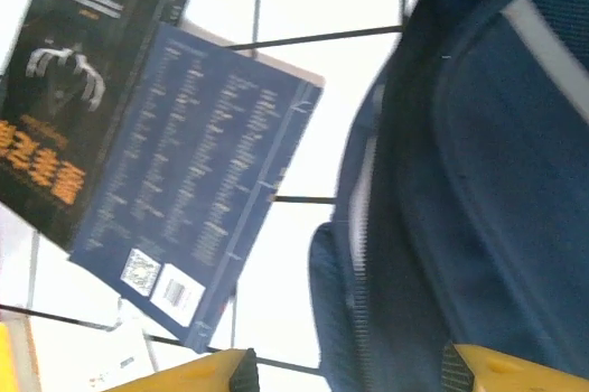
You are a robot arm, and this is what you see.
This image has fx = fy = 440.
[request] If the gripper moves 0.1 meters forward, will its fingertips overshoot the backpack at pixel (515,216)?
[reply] yes
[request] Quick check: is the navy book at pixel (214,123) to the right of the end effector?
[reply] no
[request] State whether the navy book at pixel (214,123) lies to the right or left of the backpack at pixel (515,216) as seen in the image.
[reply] left
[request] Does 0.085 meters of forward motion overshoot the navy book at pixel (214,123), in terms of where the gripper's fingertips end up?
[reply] no
